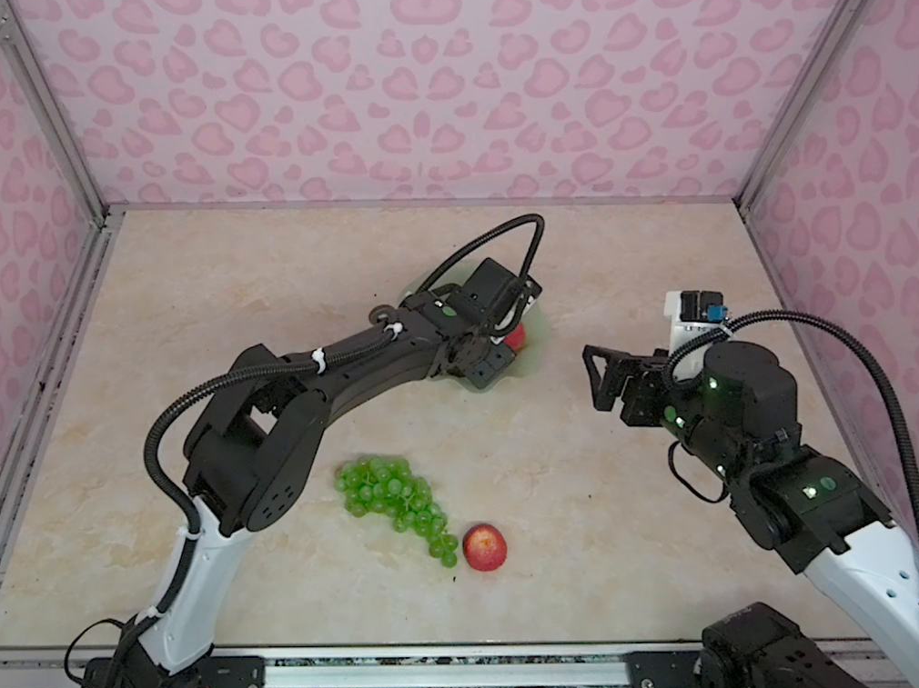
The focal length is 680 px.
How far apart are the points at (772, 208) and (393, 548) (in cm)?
88.7
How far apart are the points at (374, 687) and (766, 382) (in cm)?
54.5
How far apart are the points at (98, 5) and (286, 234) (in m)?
0.452
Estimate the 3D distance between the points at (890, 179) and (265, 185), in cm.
96.4
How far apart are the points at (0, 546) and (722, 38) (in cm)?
123.5
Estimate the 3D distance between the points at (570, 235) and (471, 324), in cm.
55.0
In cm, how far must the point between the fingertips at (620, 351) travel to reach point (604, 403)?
9.6
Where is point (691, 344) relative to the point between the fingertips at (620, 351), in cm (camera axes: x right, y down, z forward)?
1.9, -2.5, -13.9
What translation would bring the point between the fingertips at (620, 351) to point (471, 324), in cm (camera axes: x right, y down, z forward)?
-17.6, -3.7, -6.5
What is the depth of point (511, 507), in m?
0.885
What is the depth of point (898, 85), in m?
0.920
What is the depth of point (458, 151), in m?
1.181
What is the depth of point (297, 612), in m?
0.810
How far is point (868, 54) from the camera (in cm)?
96.4
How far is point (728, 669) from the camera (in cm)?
65.4
